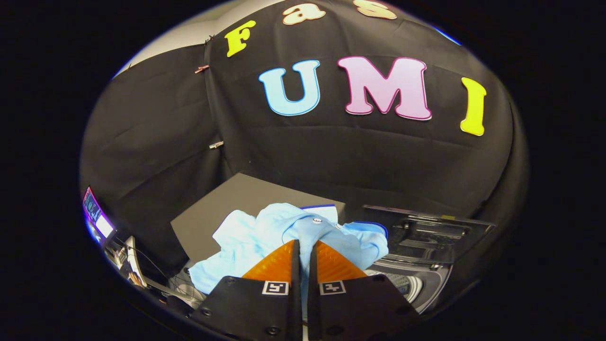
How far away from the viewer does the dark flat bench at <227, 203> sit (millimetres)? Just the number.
368
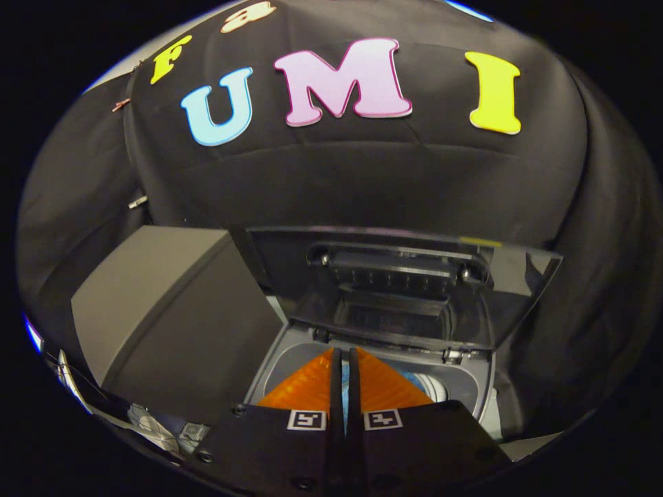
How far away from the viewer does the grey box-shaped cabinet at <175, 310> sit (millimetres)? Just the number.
216
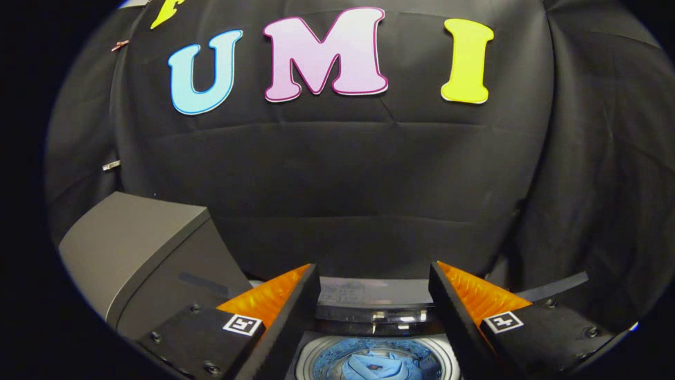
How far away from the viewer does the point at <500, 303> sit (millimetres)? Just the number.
74
